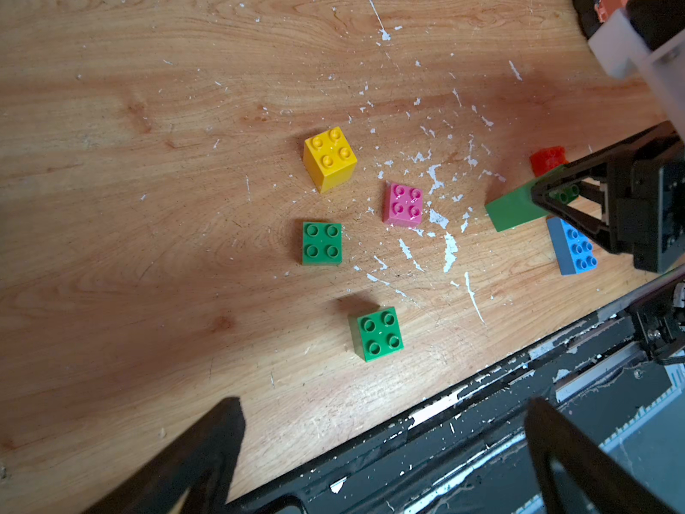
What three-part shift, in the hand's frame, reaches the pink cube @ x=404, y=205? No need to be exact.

right by 2cm; up by 0cm; forward by 19cm

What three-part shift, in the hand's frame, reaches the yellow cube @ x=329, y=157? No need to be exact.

left by 4cm; up by 5cm; forward by 17cm

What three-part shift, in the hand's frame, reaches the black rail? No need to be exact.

right by 9cm; down by 16cm; forward by 11cm

